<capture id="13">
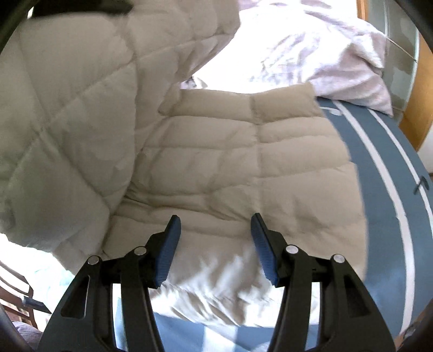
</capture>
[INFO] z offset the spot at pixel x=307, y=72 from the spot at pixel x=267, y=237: 202 mm.
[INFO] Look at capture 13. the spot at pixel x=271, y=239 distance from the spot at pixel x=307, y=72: 384 mm.
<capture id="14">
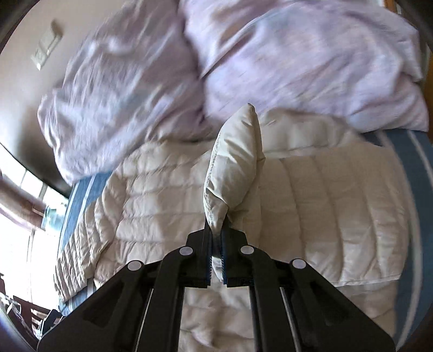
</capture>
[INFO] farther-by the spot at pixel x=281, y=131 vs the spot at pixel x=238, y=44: 61 mm.
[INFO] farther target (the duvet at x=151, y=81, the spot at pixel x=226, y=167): The duvet at x=151, y=81.
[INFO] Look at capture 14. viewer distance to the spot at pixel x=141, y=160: 339 mm.
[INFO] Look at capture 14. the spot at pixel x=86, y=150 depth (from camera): 381 mm.
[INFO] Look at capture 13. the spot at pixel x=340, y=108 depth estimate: 290 mm.
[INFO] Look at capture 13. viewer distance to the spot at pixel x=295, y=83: 319 mm.
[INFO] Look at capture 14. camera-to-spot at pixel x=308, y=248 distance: 164 mm.
